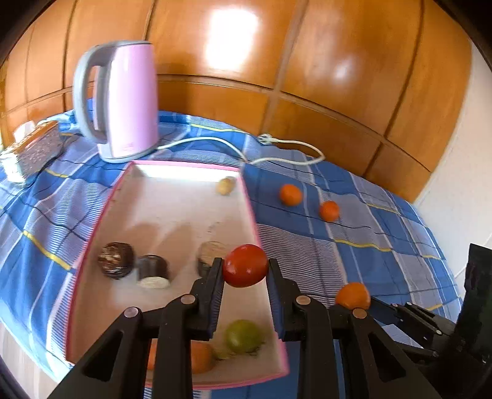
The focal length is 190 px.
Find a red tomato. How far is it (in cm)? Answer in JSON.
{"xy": [246, 265], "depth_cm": 10.5}
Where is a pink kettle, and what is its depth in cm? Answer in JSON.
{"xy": [123, 130], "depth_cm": 27.0}
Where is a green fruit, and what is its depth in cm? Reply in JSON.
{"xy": [243, 334], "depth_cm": 13.2}
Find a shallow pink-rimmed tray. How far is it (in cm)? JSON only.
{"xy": [163, 208], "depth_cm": 24.8}
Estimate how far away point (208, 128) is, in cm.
46.9
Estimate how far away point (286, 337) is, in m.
0.064
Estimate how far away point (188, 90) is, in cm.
41.3
